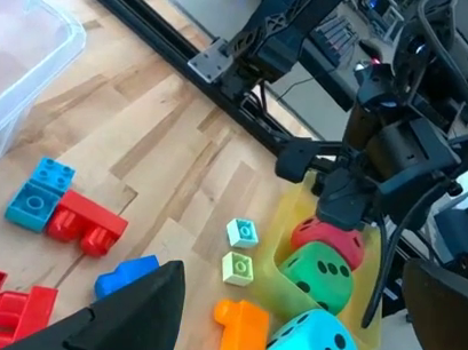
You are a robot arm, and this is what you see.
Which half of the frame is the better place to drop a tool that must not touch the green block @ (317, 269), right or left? left
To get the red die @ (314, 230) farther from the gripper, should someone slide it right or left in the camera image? right
